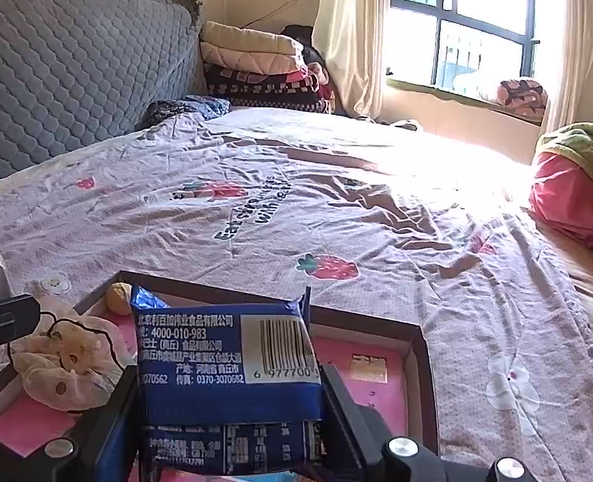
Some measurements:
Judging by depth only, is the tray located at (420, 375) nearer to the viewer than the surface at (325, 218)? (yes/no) Yes
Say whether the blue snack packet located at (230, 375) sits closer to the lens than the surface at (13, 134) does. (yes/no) Yes
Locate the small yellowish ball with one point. (117, 298)
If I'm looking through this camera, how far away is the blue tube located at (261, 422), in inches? Not in frame
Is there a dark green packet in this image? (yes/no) No
